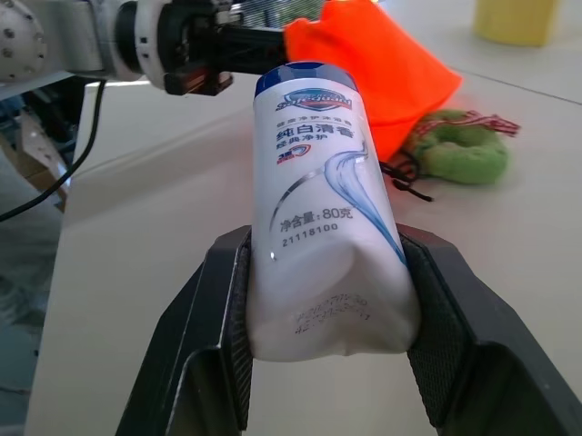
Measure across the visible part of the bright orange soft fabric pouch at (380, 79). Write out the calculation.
Actual size ≈ 8.7 cm
Endpoints: (320, 19), (419, 118)
Size in pixels = √((419 - 320)² + (118 - 19)²) = 140 px
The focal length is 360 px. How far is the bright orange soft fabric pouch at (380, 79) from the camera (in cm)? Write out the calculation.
Depth = focal length · actual size / size in pixels = 360 · 8.7 / 140 = 22.4 cm
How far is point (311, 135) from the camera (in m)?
0.09
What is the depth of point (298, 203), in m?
0.08
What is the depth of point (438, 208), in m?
0.20
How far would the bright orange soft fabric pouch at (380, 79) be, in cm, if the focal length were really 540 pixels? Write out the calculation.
Depth = focal length · actual size / size in pixels = 540 · 8.7 / 140 = 33.6 cm
